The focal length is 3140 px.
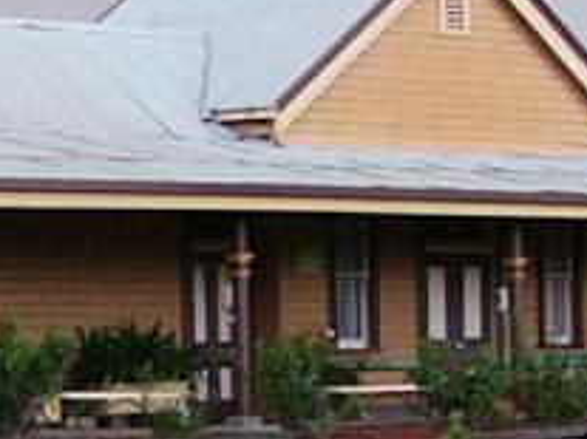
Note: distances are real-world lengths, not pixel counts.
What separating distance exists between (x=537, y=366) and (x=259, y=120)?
181 inches

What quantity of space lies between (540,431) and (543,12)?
956cm

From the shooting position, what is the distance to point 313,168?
31.2 m

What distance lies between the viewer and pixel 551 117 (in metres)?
36.9

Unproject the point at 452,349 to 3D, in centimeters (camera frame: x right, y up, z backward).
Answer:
(159, -131, -3144)

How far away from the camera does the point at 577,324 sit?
3692cm

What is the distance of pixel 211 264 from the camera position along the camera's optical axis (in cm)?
3315

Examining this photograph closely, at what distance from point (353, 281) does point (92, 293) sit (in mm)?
3534

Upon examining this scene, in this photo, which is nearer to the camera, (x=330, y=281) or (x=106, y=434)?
(x=106, y=434)

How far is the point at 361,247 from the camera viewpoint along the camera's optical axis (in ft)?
113

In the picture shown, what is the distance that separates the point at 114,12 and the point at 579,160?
6977 mm

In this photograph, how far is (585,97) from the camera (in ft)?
123

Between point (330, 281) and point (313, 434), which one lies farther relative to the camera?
point (330, 281)

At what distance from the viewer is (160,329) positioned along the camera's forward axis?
31.8 meters

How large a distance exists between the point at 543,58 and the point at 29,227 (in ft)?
25.8

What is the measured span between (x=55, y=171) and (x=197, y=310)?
5760mm

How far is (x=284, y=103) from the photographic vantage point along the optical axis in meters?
33.6

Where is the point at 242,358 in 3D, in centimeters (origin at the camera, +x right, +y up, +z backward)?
(-49, -133, -3002)

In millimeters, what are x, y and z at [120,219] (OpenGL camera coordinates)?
(-1784, 0, -32383)

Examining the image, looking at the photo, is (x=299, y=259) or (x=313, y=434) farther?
(x=299, y=259)

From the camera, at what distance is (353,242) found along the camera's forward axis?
3434 cm
